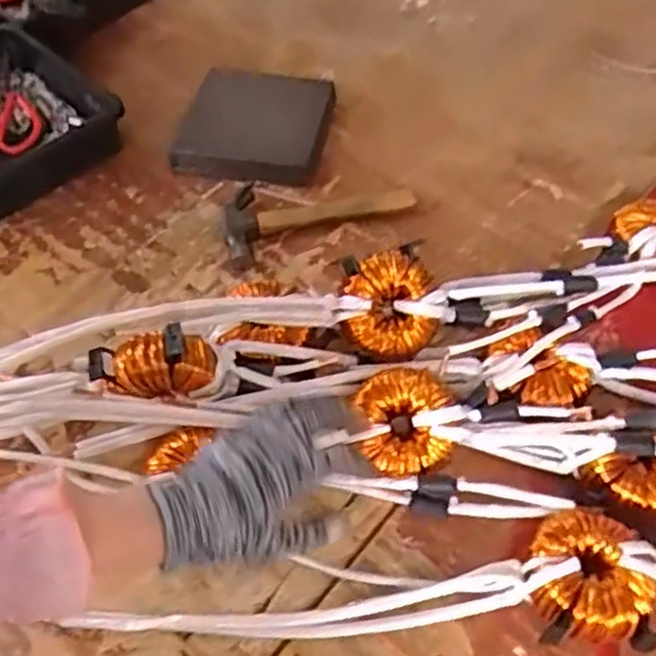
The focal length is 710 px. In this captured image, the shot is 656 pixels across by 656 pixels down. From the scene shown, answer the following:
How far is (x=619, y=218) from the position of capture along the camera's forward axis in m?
0.732

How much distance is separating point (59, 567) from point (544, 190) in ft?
2.092

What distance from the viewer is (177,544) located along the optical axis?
0.408 meters

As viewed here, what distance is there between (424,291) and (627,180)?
1.103 feet

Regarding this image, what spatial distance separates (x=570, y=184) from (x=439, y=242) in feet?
0.537

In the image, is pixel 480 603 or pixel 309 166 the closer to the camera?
pixel 480 603

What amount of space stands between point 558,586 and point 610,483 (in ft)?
0.327

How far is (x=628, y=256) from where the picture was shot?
2.288 feet

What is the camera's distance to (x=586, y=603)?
1.641 ft

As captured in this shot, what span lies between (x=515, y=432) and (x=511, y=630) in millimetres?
154

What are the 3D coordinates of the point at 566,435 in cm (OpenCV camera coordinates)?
(19.3, 8.8, 57.8)

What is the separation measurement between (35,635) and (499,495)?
375 mm

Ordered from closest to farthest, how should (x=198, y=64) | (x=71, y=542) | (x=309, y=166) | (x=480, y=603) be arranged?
(x=71, y=542)
(x=480, y=603)
(x=309, y=166)
(x=198, y=64)

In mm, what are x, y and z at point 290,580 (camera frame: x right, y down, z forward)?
(-29, 198, 545)

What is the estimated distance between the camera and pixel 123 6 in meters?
0.973

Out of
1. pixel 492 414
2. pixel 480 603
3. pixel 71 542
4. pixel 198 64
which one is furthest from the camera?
pixel 198 64

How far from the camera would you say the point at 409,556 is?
1.854 feet

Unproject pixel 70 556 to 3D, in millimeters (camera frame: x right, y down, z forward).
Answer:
(-135, 120, 362)

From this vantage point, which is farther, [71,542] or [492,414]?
[492,414]

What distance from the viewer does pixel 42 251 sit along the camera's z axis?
75.4cm

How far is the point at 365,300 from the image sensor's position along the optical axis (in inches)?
24.06

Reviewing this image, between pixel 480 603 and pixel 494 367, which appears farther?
pixel 494 367

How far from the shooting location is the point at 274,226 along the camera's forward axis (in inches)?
29.68
